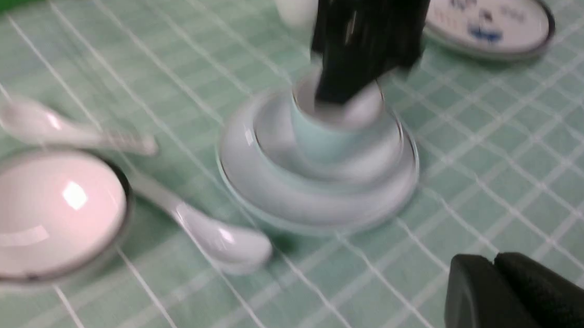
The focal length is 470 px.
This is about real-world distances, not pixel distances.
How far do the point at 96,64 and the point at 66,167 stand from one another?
0.566 ft

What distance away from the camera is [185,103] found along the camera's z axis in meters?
0.47

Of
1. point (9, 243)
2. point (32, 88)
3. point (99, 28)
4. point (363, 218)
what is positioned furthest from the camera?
point (99, 28)

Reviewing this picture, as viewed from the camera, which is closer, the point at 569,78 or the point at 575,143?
the point at 575,143

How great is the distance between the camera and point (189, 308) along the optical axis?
0.34 m

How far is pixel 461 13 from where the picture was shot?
612mm

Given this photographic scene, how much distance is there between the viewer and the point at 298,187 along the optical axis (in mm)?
408

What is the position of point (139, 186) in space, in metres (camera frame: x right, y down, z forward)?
(-0.126, 0.018, 0.394)

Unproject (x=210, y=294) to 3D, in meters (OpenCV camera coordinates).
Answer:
(-0.060, 0.096, 0.346)

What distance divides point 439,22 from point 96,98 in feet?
1.36

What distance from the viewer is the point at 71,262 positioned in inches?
12.59

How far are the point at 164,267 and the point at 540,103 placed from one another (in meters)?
0.43

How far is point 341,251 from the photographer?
37.9cm

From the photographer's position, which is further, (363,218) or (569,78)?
(569,78)

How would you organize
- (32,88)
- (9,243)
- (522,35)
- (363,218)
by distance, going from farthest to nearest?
(522,35) → (32,88) → (363,218) → (9,243)

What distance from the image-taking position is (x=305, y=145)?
1.327 feet

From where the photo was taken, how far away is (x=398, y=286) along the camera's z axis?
0.36 metres

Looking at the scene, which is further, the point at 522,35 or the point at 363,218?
the point at 522,35

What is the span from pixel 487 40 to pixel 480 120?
0.466 ft

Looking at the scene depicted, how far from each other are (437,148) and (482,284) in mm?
381

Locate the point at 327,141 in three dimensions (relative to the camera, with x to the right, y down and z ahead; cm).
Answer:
(2.8, -1.8, 37.1)

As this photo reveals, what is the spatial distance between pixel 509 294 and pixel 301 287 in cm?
27.4

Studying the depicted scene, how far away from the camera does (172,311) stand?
336 mm
